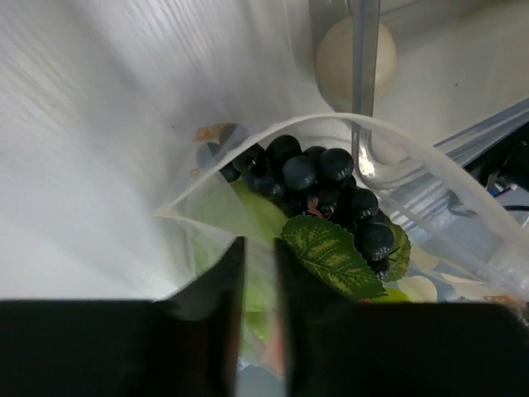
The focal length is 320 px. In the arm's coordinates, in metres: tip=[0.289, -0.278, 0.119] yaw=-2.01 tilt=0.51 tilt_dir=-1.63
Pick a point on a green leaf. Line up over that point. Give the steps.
Green leaf: pixel (324, 246)
Where the gripper would land: (214, 173)
Gap right in the picture: about 0.026 m
Gap up in the picture: about -0.002 m
Picture right, in the arm's axes = (cos(yaw), sin(yaw)) = (cos(-2.01), sin(-2.01)) = (-0.425, -0.905)
Picture up, in the arm's axes = (-sin(yaw), cos(yaw)) = (0.905, -0.425)
Move = gap right * picture right + gap up * picture up = 0.026 * (-0.425, -0.905) + (-0.002) * (0.905, -0.425) = (-0.013, -0.023) m
New position = tip + move = (0.289, -0.278) + (-0.013, -0.023) = (0.276, -0.301) m
Length of the move = sqrt((-0.013)^2 + (-0.023)^2) = 0.026 m
Already lined up (within 0.02 m)? 0.026 >= 0.02, so no
